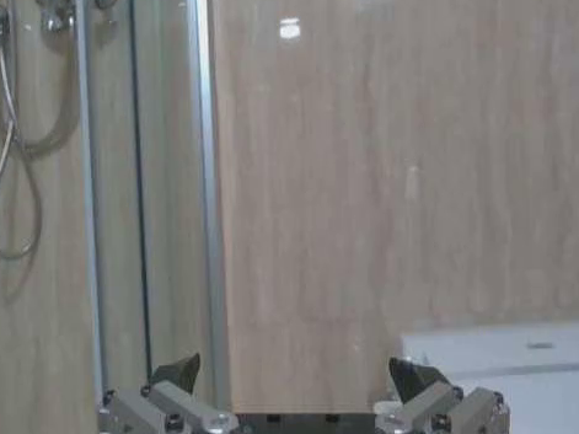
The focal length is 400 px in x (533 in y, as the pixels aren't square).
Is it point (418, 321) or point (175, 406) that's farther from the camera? Point (418, 321).
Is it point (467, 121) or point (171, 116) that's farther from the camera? Point (467, 121).
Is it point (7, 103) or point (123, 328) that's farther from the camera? Point (7, 103).
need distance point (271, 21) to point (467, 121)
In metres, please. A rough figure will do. 0.49 m.
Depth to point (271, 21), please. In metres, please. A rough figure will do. 0.97 m.
